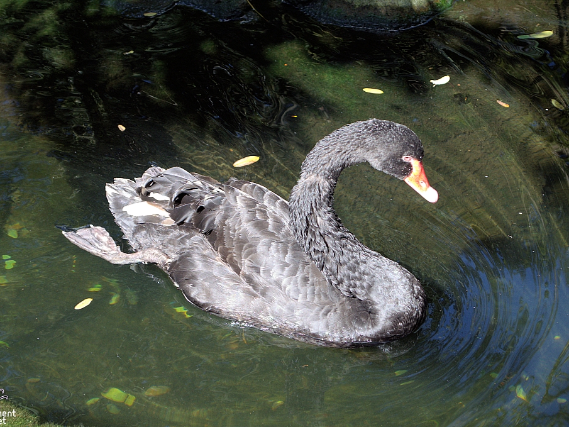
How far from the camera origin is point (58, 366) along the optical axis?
159 inches

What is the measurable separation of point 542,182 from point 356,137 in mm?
2467

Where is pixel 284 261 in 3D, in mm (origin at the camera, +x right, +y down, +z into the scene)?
(0, 367, 4317)

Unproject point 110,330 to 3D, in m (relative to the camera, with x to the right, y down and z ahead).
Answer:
(-1.31, 0.88, 4.30)

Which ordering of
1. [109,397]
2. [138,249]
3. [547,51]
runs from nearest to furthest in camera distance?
[109,397] → [138,249] → [547,51]

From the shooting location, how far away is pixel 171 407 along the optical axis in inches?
150

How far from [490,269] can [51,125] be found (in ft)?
15.1

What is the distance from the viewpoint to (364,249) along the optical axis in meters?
4.36

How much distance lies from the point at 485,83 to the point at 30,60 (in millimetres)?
5518

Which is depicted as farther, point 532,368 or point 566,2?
point 566,2

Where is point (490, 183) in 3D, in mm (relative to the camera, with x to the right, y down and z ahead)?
(2003, -293, 5519)

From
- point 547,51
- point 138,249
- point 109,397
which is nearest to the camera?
point 109,397

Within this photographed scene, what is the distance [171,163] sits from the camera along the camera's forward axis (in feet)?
18.9

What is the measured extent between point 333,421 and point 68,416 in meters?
1.73

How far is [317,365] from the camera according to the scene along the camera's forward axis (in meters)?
4.11

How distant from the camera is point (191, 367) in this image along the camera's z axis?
4.08 metres

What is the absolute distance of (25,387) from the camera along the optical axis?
12.8 ft

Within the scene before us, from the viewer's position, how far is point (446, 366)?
13.3ft

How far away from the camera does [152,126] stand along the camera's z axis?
6.12 meters

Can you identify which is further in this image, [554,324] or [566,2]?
[566,2]

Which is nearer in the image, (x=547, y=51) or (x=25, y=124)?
(x=25, y=124)

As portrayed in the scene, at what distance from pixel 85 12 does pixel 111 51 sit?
4.01ft

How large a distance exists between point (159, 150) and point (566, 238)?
13.0ft
